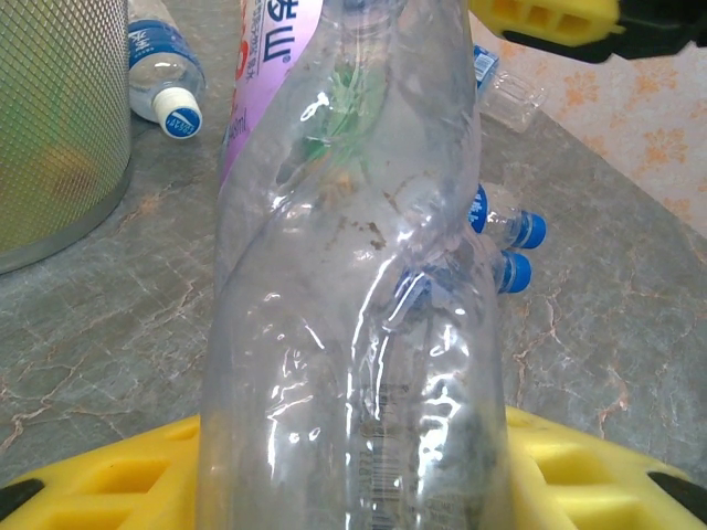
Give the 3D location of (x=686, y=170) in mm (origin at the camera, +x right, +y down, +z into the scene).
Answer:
(440, -124, 559)

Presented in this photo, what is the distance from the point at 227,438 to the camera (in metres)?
0.061

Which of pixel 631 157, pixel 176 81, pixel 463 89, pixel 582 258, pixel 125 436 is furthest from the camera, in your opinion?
pixel 631 157

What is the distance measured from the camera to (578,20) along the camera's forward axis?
14.2 centimetres

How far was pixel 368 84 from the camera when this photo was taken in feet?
0.261

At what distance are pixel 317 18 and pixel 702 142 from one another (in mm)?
651

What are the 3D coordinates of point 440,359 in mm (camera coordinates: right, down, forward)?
(14, 14, 64)

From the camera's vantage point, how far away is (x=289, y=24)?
0.082 m

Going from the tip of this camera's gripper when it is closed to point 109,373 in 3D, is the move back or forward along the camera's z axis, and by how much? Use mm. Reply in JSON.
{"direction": "forward", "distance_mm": 125}

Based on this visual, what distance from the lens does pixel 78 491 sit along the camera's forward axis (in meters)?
0.061

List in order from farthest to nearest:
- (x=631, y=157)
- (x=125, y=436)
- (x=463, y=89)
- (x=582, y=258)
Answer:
(x=631, y=157) > (x=582, y=258) > (x=125, y=436) > (x=463, y=89)

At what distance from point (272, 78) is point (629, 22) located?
0.407 ft

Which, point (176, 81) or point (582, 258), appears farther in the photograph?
point (582, 258)

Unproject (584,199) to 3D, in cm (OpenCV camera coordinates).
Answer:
(26.8, -7.5, 48.8)

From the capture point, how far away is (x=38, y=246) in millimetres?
239

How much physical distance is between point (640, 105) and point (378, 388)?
0.690 metres

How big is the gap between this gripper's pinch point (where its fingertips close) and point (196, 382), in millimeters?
160

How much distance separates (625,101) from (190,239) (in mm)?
613

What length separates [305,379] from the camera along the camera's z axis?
62 millimetres

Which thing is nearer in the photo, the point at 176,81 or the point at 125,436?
the point at 125,436

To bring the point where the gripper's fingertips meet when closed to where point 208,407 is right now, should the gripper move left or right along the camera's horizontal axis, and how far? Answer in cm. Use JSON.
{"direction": "left", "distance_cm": 2.2}

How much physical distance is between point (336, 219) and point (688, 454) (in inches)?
13.78

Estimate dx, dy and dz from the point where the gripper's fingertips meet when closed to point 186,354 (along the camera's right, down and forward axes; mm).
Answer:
(-90, 14, 143)

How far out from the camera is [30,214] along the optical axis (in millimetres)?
225

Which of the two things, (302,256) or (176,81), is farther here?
(176,81)

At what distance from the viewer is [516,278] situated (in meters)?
0.308
